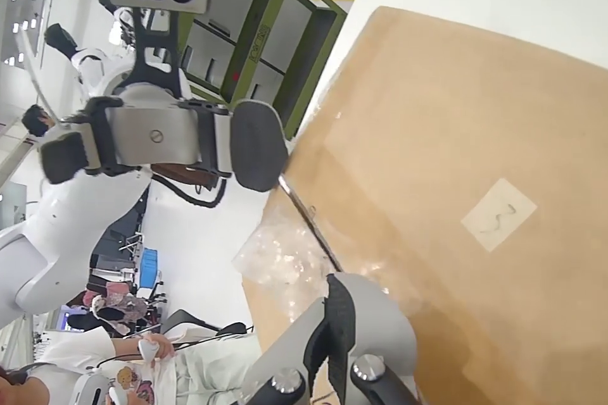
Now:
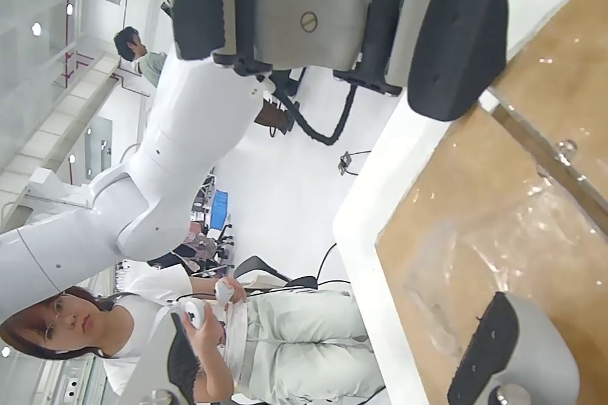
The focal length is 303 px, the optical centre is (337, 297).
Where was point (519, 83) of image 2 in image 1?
[293, 170]
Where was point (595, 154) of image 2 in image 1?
[322, 214]
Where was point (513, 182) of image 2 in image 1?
[295, 234]
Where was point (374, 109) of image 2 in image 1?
hidden
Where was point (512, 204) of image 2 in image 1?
[296, 248]
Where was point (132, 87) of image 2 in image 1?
hidden
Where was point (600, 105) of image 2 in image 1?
[324, 184]
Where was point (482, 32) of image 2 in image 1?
[261, 141]
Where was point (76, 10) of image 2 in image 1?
out of view
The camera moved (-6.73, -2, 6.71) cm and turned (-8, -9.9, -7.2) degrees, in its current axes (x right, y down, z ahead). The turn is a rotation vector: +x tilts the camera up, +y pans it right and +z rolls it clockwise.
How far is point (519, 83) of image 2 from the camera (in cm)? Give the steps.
Same point in image 1: (293, 170)
Lens distortion: too large to triangulate
Depth ≈ 13.2 cm
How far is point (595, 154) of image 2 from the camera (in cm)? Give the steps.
Same point in image 1: (322, 214)
Lens distortion: too large to triangulate
Depth ≈ 10.5 cm
